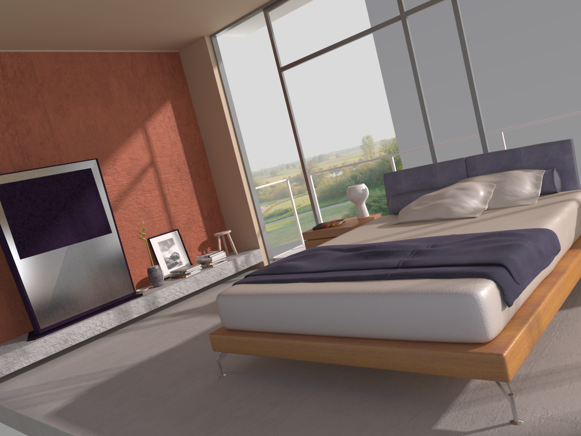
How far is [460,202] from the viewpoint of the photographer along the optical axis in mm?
3844

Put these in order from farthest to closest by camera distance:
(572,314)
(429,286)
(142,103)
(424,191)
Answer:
(142,103), (424,191), (572,314), (429,286)

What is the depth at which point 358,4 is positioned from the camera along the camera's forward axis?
23876mm

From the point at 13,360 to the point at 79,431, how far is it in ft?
5.90

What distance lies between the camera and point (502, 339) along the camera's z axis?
2.20m

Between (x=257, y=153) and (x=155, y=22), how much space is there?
1803cm

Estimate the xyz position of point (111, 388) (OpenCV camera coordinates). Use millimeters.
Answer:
(-1325, 1258, 3724)

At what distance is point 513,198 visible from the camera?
3747 mm

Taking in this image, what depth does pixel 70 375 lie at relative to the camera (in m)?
4.27

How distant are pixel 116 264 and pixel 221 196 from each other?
206cm

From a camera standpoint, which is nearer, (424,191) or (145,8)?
(424,191)

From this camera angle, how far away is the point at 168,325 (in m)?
5.12

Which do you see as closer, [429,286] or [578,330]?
[429,286]

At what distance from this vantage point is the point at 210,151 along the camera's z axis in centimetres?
701

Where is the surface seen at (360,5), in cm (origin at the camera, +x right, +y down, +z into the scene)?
(330, -1007, 2390)

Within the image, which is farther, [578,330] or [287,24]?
[287,24]

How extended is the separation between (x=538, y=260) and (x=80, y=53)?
5.42 m

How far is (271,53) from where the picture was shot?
23.4 meters

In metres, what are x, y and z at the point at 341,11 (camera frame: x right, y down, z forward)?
(2.43, -9.75, 23.78)

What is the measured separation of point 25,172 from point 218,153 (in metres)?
2.60

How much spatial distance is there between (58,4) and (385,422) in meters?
4.39

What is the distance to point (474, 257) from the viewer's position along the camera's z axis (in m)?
2.52

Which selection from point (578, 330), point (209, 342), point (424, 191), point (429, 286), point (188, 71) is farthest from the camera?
point (188, 71)
